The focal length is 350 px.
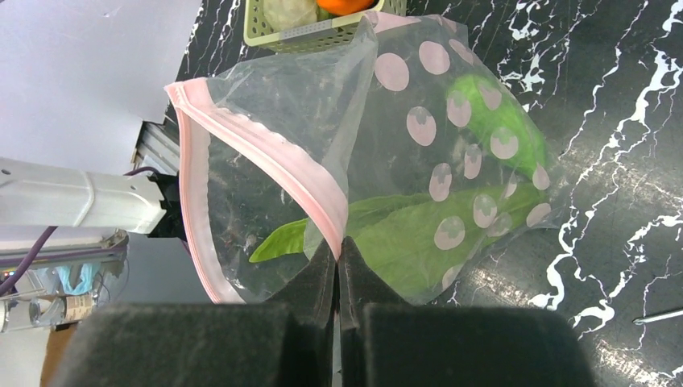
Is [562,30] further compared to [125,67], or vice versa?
[125,67]

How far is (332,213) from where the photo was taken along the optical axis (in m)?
0.11

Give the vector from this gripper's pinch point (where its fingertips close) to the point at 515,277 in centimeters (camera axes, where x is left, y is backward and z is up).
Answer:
(-18.2, -21.2, -6.5)

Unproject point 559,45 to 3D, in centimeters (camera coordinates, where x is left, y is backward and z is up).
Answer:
(-21.9, -34.8, 15.3)

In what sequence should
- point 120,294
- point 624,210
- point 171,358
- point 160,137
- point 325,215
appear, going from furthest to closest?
1. point 120,294
2. point 160,137
3. point 624,210
4. point 325,215
5. point 171,358

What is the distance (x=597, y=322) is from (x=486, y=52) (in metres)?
0.29

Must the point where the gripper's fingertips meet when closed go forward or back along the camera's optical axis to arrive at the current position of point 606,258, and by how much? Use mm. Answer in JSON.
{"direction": "forward", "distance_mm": 172}

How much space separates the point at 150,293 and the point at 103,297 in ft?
0.64

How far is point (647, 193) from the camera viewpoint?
308mm

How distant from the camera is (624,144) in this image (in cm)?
31.8

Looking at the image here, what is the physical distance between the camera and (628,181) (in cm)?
31.5

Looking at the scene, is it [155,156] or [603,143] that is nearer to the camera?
[603,143]

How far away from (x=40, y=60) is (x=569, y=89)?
29.67 inches

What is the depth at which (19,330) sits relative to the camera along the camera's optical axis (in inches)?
28.97

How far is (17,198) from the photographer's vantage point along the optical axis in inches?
12.86

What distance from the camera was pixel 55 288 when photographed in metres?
0.75

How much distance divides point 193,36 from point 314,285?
72.3cm

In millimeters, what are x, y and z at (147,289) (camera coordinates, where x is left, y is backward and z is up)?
(401, -716, -190)

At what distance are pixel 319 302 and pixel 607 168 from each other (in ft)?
1.17

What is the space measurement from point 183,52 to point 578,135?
685 millimetres

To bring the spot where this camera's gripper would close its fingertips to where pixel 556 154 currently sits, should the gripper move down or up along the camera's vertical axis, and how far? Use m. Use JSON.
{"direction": "up", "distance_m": 0.062}

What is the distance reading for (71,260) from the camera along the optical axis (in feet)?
2.28

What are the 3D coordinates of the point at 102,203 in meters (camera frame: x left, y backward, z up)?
(0.271, -0.391, -0.007)

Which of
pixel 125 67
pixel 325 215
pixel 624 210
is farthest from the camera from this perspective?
pixel 125 67

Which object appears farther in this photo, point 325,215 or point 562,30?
point 562,30

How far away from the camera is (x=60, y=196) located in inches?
13.97

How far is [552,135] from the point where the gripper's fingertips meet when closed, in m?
0.30
